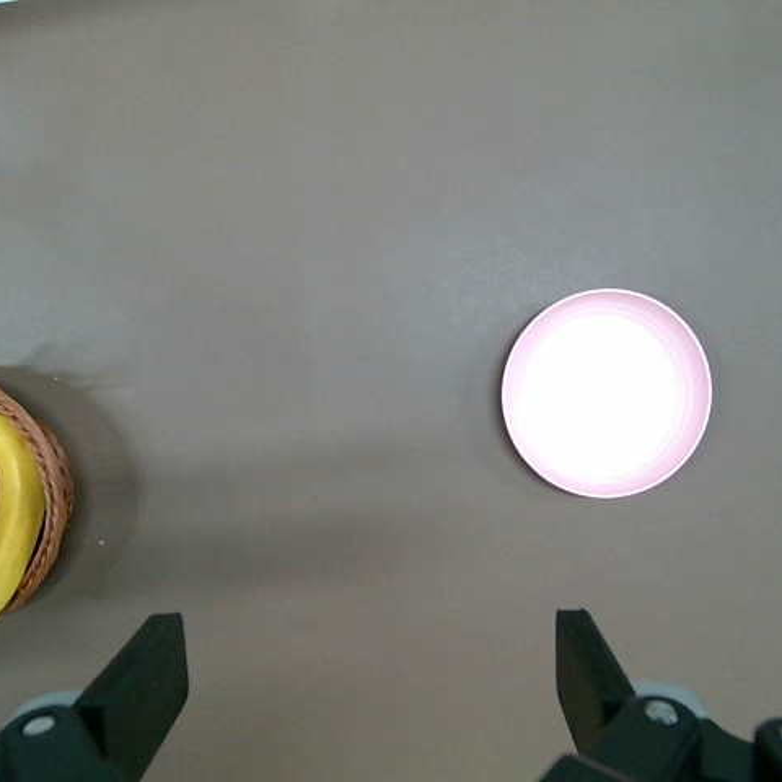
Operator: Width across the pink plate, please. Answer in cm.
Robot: 20.1
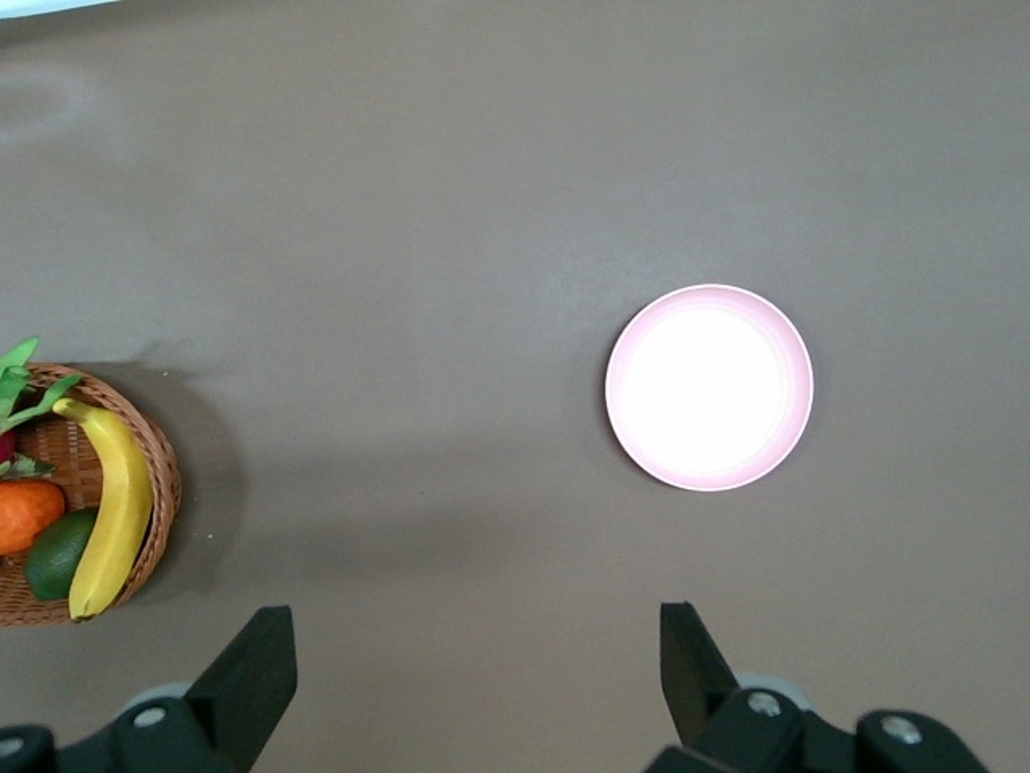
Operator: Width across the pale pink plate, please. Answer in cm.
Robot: 20.2
